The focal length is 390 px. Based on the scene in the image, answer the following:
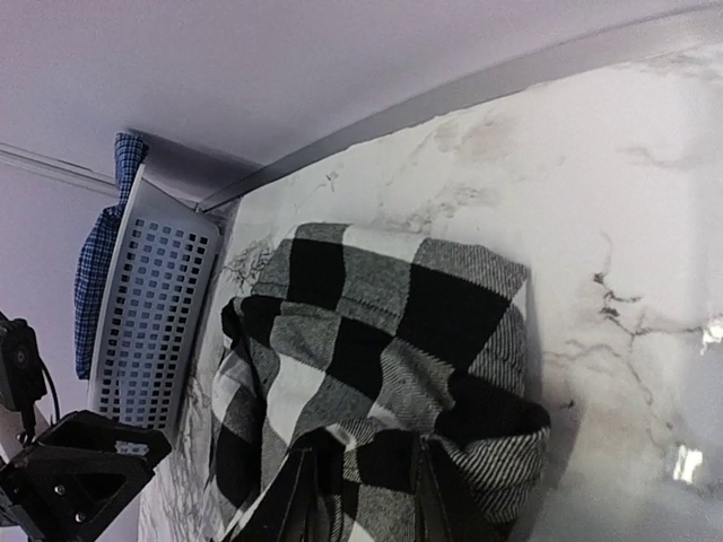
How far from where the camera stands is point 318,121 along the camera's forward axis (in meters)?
0.26

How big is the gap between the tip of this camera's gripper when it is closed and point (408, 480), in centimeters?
2.3

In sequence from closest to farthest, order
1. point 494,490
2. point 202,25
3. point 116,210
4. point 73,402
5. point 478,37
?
point 494,490 → point 478,37 → point 202,25 → point 116,210 → point 73,402

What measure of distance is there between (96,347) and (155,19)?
0.27m

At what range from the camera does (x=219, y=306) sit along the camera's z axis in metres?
0.35

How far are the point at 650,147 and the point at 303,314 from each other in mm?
155

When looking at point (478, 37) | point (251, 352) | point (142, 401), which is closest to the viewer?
point (478, 37)

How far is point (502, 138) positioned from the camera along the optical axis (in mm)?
131

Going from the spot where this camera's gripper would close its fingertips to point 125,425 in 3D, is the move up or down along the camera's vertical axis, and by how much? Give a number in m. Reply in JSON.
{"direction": "down", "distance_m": 0.049}

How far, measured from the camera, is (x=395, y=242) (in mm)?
139

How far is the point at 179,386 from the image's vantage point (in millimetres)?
379

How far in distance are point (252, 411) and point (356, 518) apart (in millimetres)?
111

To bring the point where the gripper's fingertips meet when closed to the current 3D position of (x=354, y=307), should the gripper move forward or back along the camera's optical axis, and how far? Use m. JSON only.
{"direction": "forward", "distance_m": 0.059}

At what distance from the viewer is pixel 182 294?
0.36 m

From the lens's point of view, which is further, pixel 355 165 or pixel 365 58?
pixel 355 165

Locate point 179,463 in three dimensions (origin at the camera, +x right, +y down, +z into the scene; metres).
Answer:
(-0.193, 0.218, 0.369)

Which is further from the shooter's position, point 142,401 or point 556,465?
point 142,401

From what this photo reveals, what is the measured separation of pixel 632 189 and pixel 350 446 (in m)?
0.12

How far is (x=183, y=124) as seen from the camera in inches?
11.79

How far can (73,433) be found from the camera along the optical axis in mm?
201

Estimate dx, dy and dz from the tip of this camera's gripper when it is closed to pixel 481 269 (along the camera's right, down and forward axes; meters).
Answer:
(0.038, -0.051, 0.018)

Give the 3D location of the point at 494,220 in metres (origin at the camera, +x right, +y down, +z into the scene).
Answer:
(0.049, -0.016, 0.127)

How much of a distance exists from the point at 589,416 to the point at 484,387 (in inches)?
1.20

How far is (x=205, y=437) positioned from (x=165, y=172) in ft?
1.11

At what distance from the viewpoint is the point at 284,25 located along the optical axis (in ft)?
0.53

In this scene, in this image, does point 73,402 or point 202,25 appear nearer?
point 202,25

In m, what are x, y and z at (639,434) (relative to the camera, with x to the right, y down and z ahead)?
(0.071, 0.041, 0.071)
